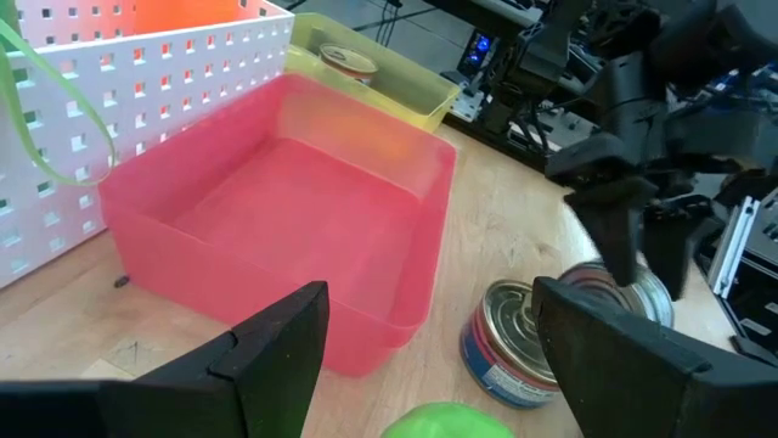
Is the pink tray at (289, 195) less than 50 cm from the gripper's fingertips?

yep

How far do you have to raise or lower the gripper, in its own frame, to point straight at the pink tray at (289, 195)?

down by 4.2 cm

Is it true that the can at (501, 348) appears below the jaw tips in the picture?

yep

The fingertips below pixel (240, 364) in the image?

nope

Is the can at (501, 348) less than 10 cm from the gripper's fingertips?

nope

